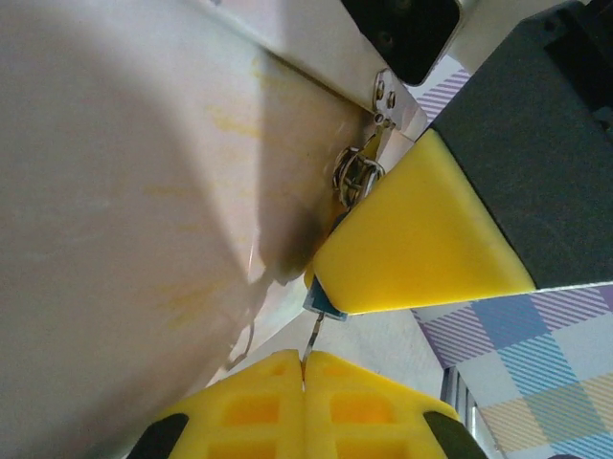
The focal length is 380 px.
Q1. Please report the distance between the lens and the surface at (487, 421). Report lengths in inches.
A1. about 25.9 inches

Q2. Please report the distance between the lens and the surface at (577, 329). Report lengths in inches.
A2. about 22.8 inches

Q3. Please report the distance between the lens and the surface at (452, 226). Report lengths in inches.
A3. about 2.6 inches

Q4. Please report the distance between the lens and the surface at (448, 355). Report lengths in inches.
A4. about 26.4 inches

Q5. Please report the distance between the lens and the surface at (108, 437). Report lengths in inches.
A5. about 2.4 inches

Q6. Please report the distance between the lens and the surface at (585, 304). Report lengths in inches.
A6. about 22.4 inches

